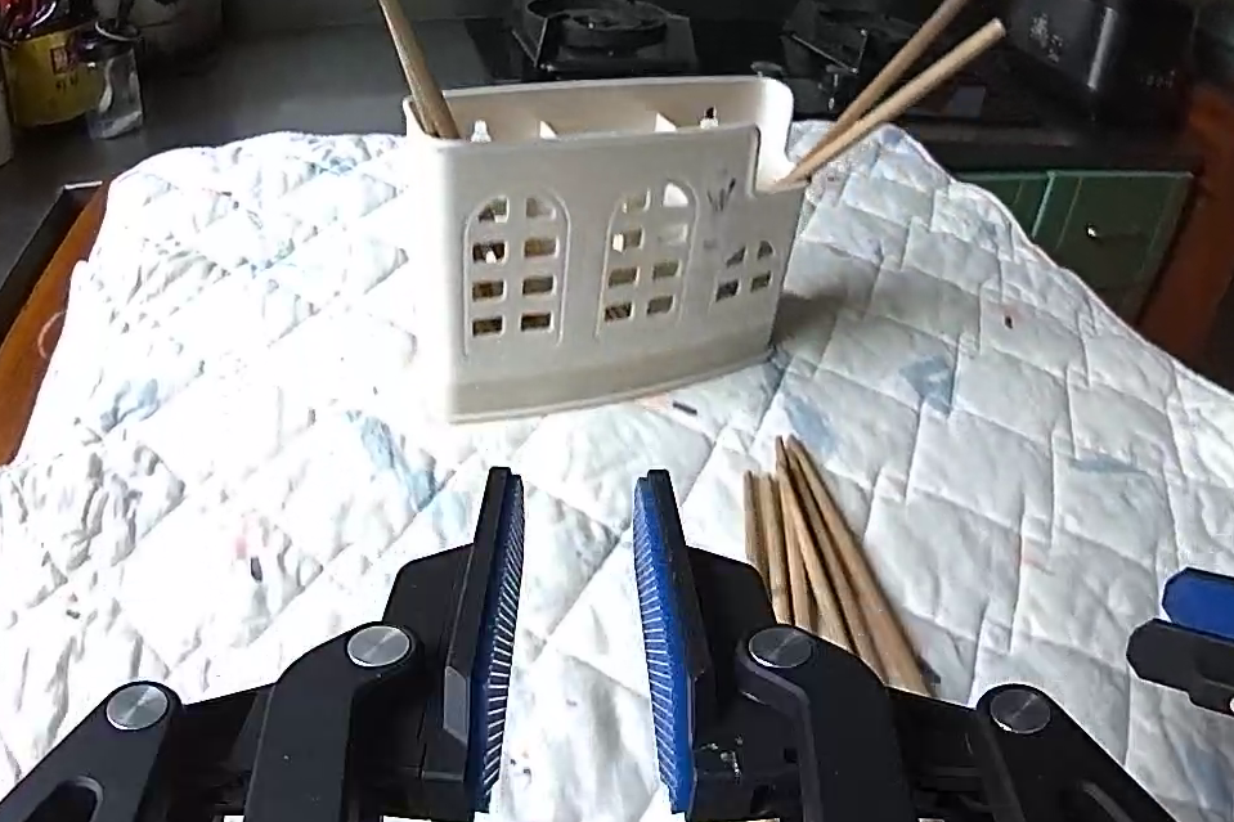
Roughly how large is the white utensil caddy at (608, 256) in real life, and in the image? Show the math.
Real size ≈ 15.6 cm
Edges: (598, 82), (617, 399)
Size in the image = √((617 − 598)² + (399 − 82)²) = 318 px
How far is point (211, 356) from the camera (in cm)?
40.2
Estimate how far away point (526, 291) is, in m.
0.349
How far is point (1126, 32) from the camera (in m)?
0.918
